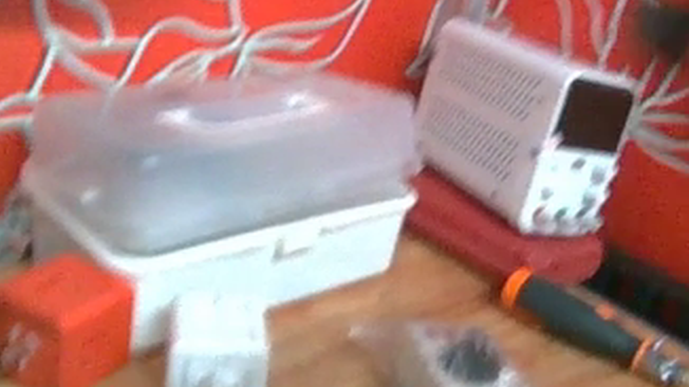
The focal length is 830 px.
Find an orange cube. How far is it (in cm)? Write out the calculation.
Location: (66, 311)
Edges: (36, 265), (94, 380)
Apparent size = √((94 − 36)² + (380 − 265)²) = 129 px
Actual size ≈ 7.6 cm
Distance from the camera = focal length × actual size / apparent size = 830 × 7.6 / 129 = 48.9 cm
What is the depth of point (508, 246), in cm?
69.5
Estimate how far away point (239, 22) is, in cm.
71.7
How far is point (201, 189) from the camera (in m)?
0.519
